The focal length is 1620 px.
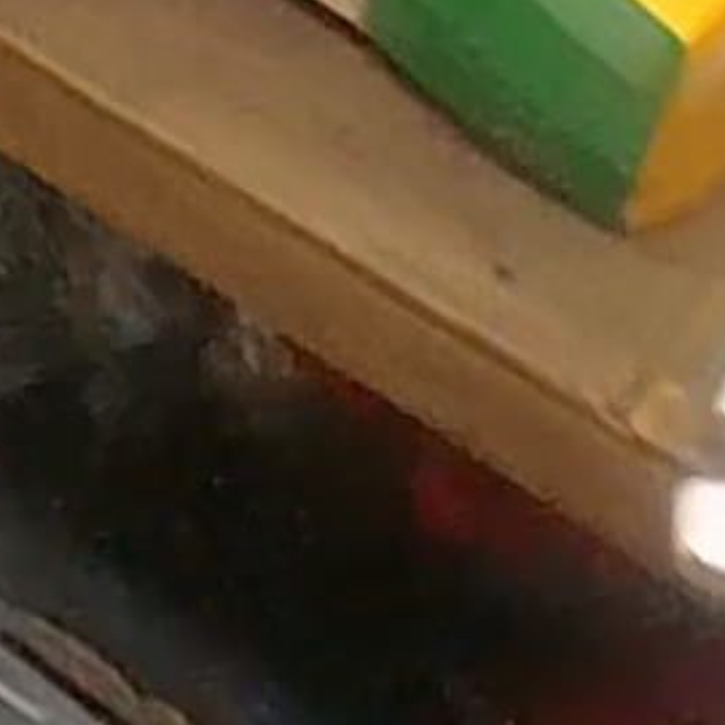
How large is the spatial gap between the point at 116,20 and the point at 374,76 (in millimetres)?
94

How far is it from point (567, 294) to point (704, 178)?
0.056 m

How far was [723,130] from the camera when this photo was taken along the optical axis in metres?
0.474

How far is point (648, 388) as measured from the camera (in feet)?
1.479

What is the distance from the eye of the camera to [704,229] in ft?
1.585

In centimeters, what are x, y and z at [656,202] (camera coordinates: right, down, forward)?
(8.6, -4.7, 46.7)

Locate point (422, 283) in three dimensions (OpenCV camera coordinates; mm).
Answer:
(18, -24, 480)

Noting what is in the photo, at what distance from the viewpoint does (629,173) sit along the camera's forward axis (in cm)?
45.6

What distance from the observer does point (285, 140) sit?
20.42 inches

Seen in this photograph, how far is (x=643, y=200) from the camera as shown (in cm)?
46.6

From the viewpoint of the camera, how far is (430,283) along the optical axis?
1.574 feet

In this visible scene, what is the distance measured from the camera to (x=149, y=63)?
1.786 feet

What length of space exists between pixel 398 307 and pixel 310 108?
7.9cm

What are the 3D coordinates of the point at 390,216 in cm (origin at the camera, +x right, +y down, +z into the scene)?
(0.9, -4.5, 49.8)

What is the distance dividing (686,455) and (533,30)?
0.126m

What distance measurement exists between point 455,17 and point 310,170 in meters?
0.072

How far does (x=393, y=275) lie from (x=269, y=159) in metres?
0.062

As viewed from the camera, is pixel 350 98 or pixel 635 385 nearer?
pixel 635 385

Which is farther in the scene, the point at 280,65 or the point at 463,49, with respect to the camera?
the point at 280,65

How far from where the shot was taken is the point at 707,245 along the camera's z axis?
481 mm

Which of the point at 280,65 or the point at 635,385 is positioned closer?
the point at 635,385
